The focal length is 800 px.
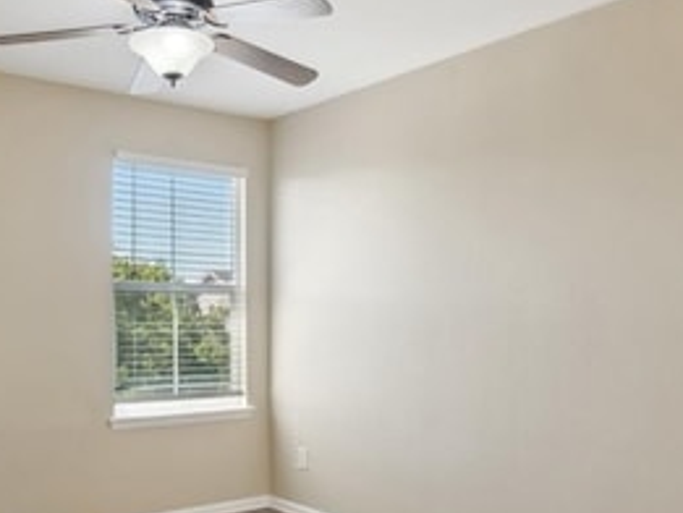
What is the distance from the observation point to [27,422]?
420 cm

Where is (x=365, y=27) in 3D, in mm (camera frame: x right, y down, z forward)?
(95, -1015, 3739)

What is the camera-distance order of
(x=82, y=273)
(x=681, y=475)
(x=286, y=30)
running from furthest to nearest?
(x=82, y=273)
(x=286, y=30)
(x=681, y=475)

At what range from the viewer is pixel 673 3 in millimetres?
3290

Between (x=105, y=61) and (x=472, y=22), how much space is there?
1.81 meters

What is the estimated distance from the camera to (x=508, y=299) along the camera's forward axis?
12.5 ft

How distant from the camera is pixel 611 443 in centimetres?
335

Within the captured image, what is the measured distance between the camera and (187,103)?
4919 mm

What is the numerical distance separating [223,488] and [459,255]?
216 cm

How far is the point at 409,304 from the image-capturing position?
14.1 feet

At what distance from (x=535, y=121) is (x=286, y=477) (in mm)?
2693

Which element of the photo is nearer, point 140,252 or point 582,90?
point 582,90

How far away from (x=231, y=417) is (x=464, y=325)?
1.78m

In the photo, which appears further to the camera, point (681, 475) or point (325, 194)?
point (325, 194)

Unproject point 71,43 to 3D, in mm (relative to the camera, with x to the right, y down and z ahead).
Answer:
(-1275, -991, 3821)

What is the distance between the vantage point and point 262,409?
16.9 feet

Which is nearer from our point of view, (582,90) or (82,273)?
(582,90)

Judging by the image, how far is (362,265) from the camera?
4.64 m

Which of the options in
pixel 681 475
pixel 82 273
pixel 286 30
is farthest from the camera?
pixel 82 273

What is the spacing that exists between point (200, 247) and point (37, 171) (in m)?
1.10

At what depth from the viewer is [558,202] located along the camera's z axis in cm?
365

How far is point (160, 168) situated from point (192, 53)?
189cm

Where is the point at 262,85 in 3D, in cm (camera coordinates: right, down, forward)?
(-45, -93, 453)
